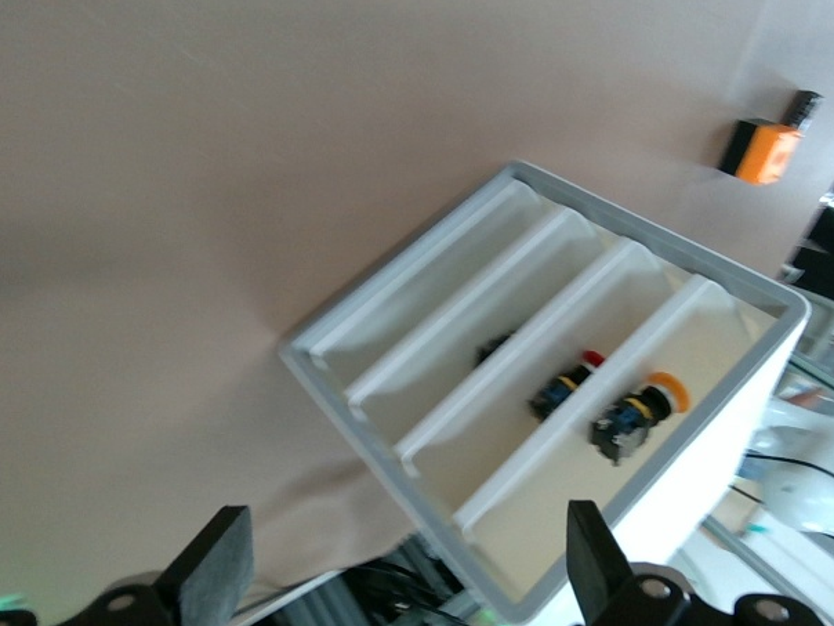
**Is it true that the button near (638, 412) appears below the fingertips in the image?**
No.

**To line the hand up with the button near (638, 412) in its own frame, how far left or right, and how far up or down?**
It's 15.8 cm right and 3.6 cm down.

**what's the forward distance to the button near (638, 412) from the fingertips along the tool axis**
Something like 24.6 cm.

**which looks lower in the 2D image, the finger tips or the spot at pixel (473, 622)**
In the 2D image, the spot at pixel (473, 622) appears lower than the finger tips.

